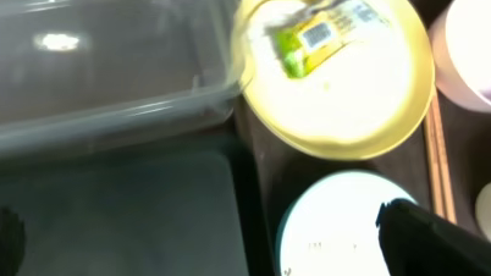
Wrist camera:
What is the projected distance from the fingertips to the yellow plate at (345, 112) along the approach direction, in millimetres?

approximately 228 mm

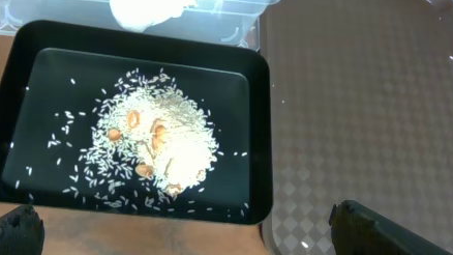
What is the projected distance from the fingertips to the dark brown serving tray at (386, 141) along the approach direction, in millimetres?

approximately 265 mm

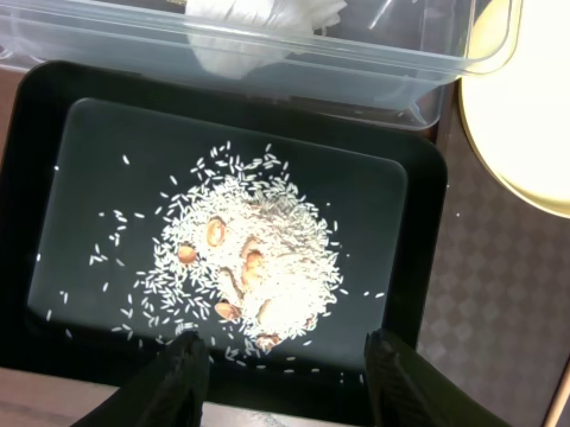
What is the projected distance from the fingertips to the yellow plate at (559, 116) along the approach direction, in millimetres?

approximately 219 mm

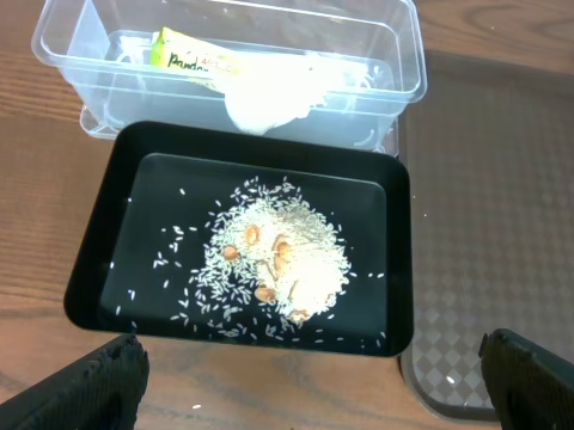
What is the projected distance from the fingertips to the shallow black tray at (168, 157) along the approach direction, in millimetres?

approximately 298 mm

